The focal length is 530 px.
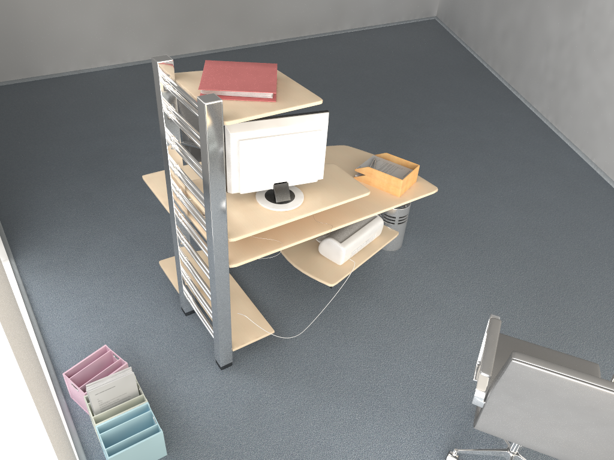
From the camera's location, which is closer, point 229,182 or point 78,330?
point 229,182

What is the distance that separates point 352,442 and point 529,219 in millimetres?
2530

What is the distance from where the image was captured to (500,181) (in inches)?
185

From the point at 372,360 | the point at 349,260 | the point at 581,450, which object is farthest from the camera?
the point at 349,260

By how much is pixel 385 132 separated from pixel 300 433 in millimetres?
3462

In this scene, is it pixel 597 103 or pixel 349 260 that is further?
pixel 597 103

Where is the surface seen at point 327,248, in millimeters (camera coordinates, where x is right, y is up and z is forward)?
(126, -115, 3238)

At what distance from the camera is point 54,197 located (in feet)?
13.5

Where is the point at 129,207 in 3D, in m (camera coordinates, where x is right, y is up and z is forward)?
(-1.36, 0.17, 4.06)

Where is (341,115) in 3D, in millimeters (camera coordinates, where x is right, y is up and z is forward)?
(363, 1208, 5594)

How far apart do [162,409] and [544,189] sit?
12.0 feet

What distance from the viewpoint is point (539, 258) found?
3870 mm

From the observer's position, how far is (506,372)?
182 centimetres

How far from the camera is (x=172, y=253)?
3668 mm

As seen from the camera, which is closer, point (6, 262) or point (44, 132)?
point (6, 262)

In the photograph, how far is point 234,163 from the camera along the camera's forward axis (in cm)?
251

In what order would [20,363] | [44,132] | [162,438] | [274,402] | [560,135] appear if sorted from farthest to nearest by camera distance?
[560,135] → [44,132] → [274,402] → [162,438] → [20,363]

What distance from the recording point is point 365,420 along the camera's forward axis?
2725mm

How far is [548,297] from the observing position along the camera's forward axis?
3546mm

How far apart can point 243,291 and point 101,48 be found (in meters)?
4.24

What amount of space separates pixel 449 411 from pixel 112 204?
2829 mm

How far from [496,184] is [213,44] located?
409 centimetres

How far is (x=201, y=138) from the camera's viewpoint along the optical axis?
211cm
